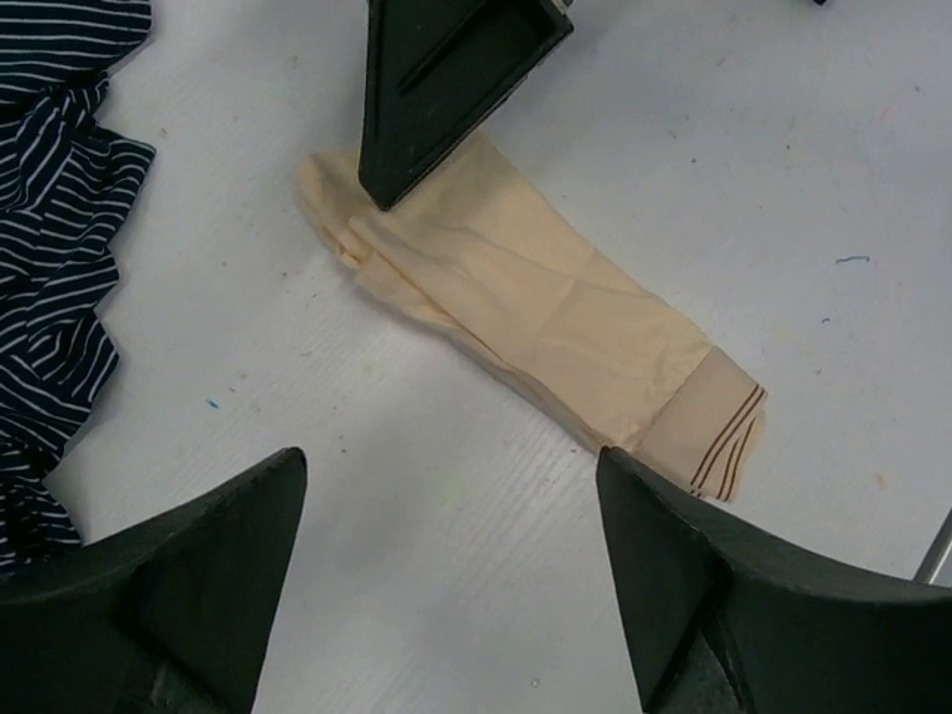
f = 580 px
[request] What is the remaining forward travel for the fingers to reach the cloth seen at <473, 256>? Report lengths in meters. Roughly is fine. Number only.
[reply] 0.16
